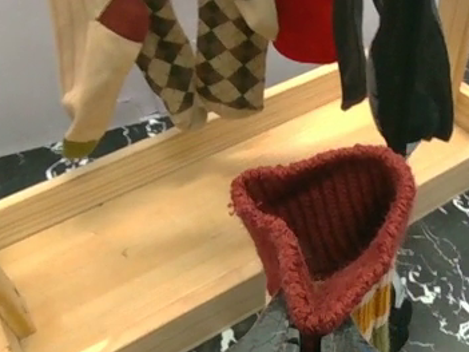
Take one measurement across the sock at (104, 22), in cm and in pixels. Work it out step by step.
Real size ≈ 7.7 cm
Edges: (54, 31), (147, 15)
Apparent size = √((147 − 54)² + (31 − 15)²) = 94 px
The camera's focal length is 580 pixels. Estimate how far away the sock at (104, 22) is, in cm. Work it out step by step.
Distance = focal length × real size / apparent size = 580 × 7.7 / 94 = 47.5 cm
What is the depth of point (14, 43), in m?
0.64
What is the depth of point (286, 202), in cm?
14.5
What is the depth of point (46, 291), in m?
0.56
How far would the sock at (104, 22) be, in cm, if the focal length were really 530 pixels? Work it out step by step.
Distance = focal length × real size / apparent size = 530 × 7.7 / 94 = 43.4 cm
